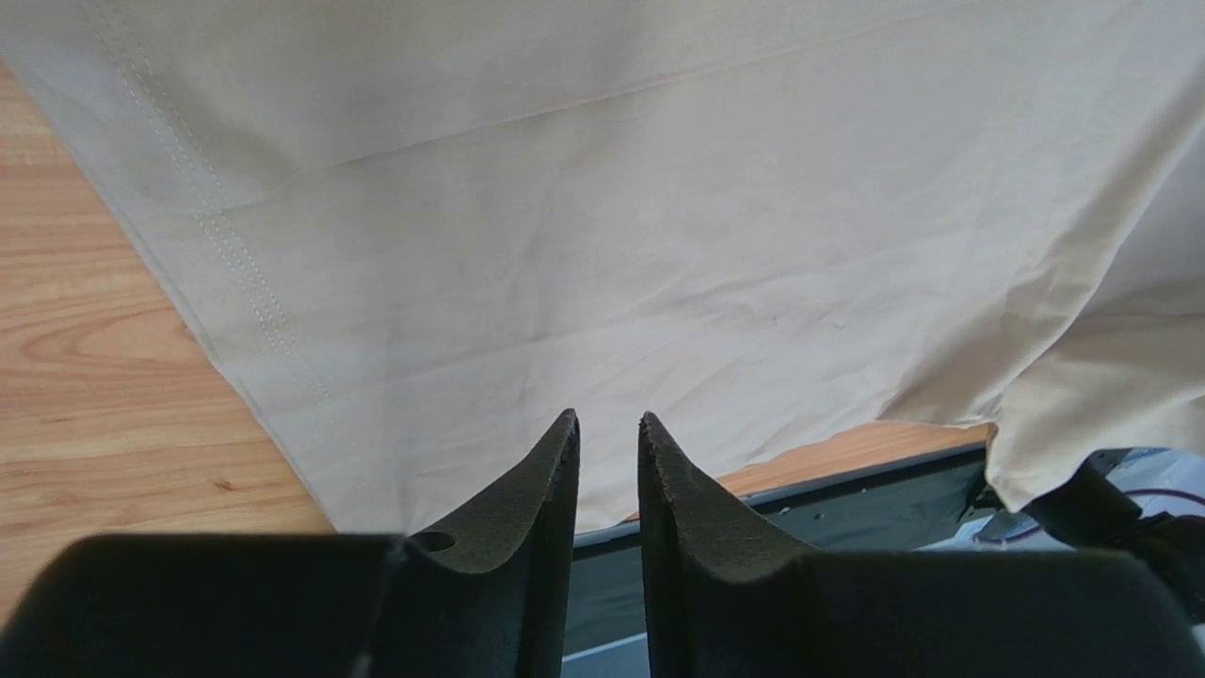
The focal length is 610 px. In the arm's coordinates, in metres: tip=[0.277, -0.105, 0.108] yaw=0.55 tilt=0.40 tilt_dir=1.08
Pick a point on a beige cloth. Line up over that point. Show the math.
Beige cloth: at (759, 217)
Going straight down, the gripper lands at: (514, 232)
Gap right in the picture ~ 0.104 m
Gap up in the picture ~ -0.012 m, ignoring height (the point only appears above the landing spot because of the viewpoint)
Picture right, in the arm's axes = (cos(yaw), sin(yaw)) = (cos(0.55), sin(0.55)) = (0.853, 0.523)
Picture up, in the arm's axes = (-sin(yaw), cos(yaw)) = (-0.523, 0.853)
Move = gap right * picture right + gap up * picture up = 0.104 * (0.853, 0.523) + (-0.012) * (-0.523, 0.853) = (0.095, 0.044) m
New position = tip + move = (0.277, -0.105) + (0.095, 0.044) = (0.372, -0.061) m
Length of the move = sqrt(0.095**2 + 0.044**2) = 0.105 m
Lined up already (within 0.02 m)? 0.105 >= 0.02, so no
